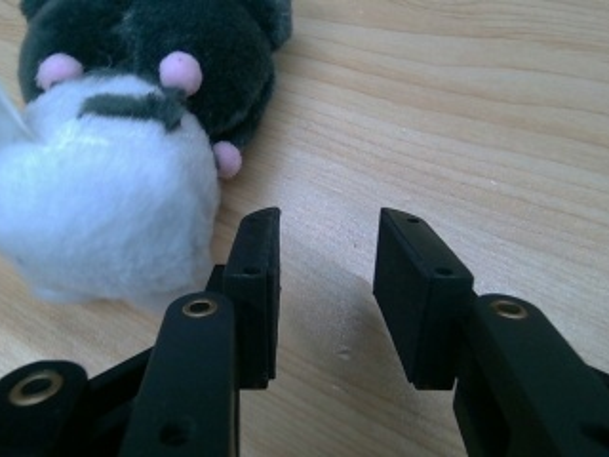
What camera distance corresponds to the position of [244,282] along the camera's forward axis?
0.232ft

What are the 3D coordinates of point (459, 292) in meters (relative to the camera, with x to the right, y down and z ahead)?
(0.026, 0.011, 0.071)

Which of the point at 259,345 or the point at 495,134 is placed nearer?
the point at 259,345

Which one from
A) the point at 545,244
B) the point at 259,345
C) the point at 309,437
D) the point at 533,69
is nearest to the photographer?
the point at 259,345

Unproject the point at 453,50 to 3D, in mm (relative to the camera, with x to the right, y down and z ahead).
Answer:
(57, -68, 159)

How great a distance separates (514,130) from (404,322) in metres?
0.096

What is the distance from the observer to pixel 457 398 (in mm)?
75

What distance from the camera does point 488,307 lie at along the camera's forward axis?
69mm

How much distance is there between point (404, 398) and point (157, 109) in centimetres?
9.3

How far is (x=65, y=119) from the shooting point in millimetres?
83

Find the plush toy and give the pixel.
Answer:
(128,143)

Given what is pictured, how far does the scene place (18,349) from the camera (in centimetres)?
11.4

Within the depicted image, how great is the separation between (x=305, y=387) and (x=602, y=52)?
0.162m

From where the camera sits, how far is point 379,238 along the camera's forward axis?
97 millimetres

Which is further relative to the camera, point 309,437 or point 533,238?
point 533,238

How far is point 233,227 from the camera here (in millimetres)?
129

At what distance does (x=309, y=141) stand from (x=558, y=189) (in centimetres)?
8.1

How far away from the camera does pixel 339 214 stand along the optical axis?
13.0 centimetres
